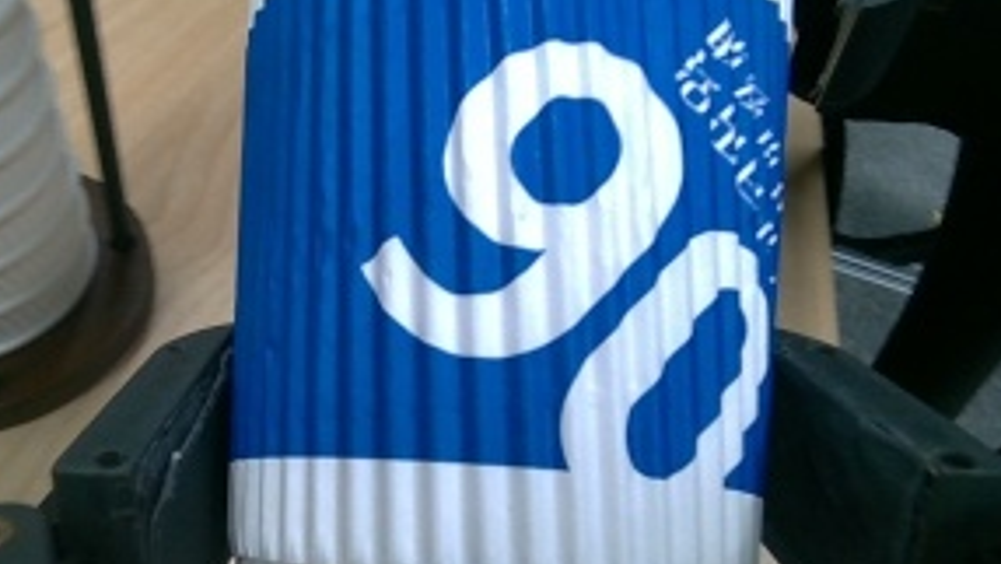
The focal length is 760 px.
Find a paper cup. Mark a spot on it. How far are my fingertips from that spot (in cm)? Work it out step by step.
Where the fingertips would meet: at (475, 383), depth ≈ 11.4 cm
Paper cup: at (509, 208), depth ≈ 6.5 cm
Ahead = object depth - fingertip depth = 6.5 - 11.4 = -4.9 cm
Right of the fingertips ≈ -0.1 cm
Down from the fingertips ≈ -1.8 cm
Total distance = √(ahead² + right² + down²) = √((-4.9)² + (-0.1)² + (-1.8)²) = 5.2 cm
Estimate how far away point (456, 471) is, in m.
0.065
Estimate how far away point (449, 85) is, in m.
0.065
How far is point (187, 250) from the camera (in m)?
0.266
